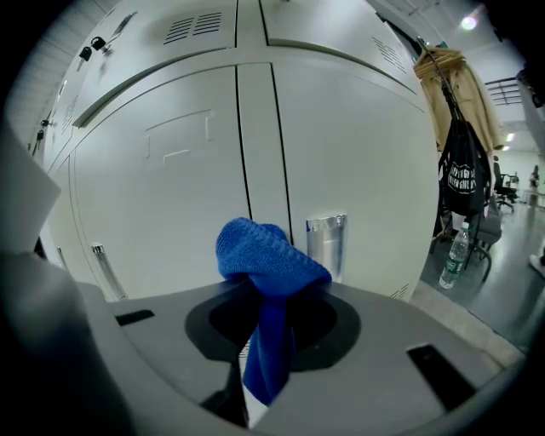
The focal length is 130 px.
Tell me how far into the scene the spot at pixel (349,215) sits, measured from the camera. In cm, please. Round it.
Maybe 11 cm.

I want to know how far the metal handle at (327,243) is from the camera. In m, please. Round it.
Around 0.11 m.

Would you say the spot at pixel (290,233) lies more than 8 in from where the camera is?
no

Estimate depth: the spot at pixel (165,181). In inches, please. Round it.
Maybe 3 in.

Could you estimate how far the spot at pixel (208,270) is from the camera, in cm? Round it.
The depth is 11 cm.

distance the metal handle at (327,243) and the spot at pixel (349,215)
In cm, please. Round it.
Close to 3 cm.

